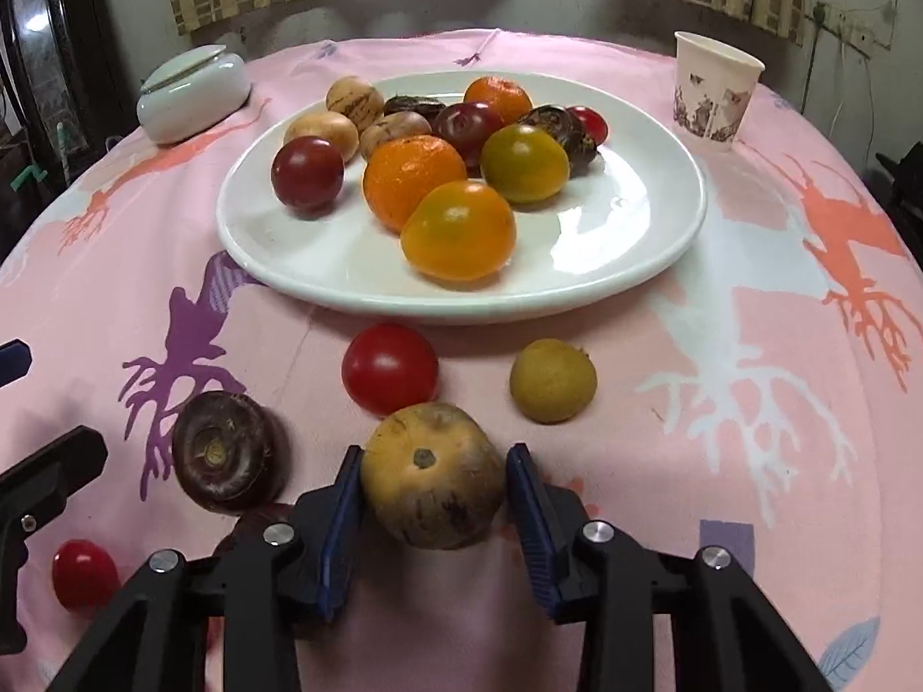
Can I get the width of the tan speckled fruit @ 433,475? 0.039 metres
Test: the small yellow-green fruit @ 553,380 width greater than 0.012 metres? yes
Report the depth value at the small yellow-green fruit @ 553,380. 0.119 metres
Give an estimate of the distance between the paper cup @ 714,91 and the white plate @ 645,213. 0.144 metres
Depth check: which is nearer the camera, the red tomato @ 390,369 or the tan speckled fruit @ 433,475? the tan speckled fruit
